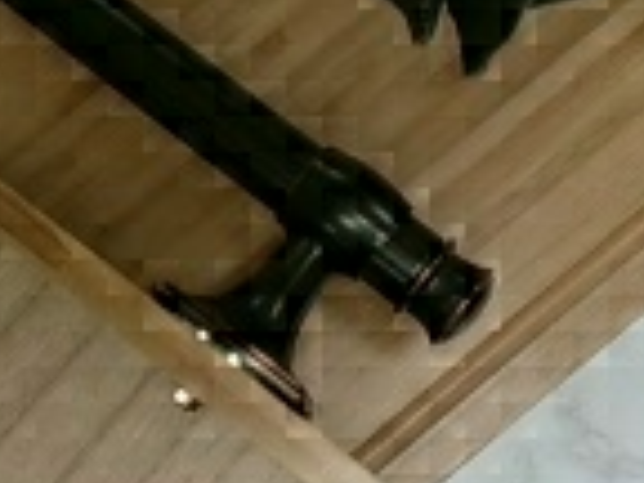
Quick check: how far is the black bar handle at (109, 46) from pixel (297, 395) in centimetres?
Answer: 10.8 centimeters
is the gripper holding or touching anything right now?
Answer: it doesn't look like it's holding anything, if the dark tips at the top edge are its fingers.
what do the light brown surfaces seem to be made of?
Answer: wood, or something wood-look
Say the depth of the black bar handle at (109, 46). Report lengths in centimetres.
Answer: 37.2 centimeters
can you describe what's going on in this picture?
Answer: it's a blurry close-up of a dark bar with a rounded end, fixed by a flared mount to a light brown wooden piece. more wood-look surfaces surround it, and there's a pale, marbled patch in the bottom right corner. a couple of dark pointed tips poke in at the top.
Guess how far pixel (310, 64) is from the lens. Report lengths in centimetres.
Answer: 44.5 centimeters
